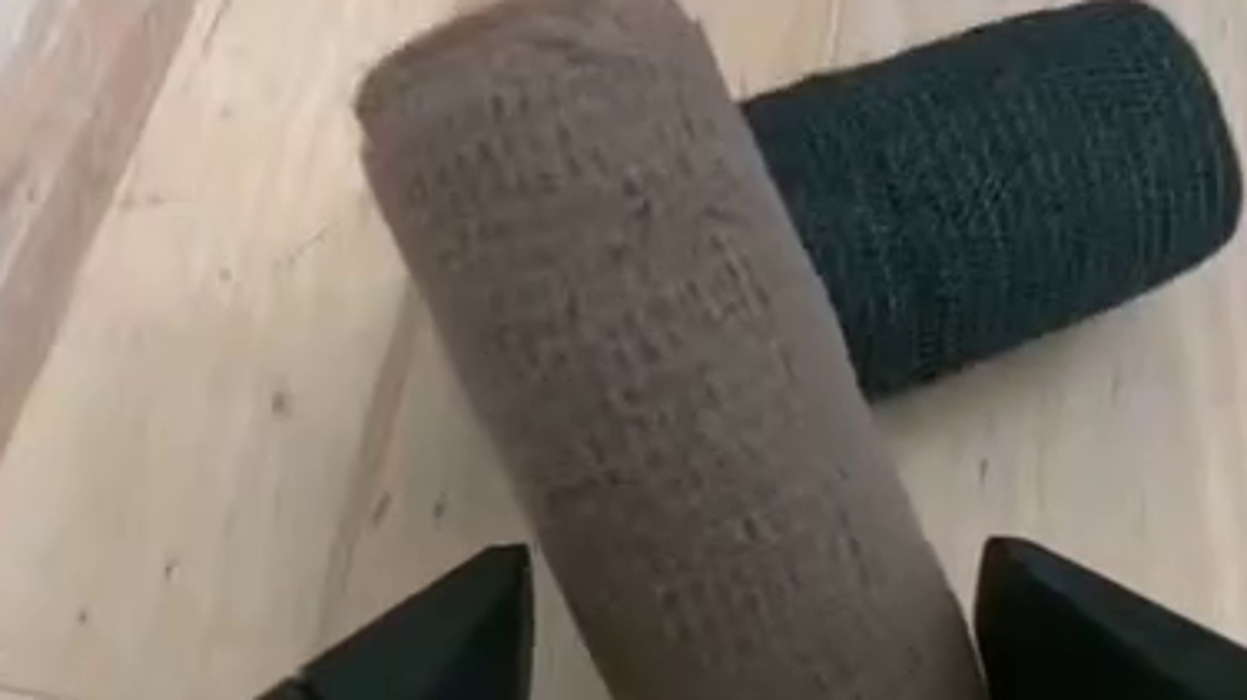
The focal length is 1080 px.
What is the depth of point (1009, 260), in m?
0.14
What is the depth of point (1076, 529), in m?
0.15
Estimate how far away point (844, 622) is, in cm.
8.9
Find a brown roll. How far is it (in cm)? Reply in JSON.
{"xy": [582, 207], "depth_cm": 8.2}
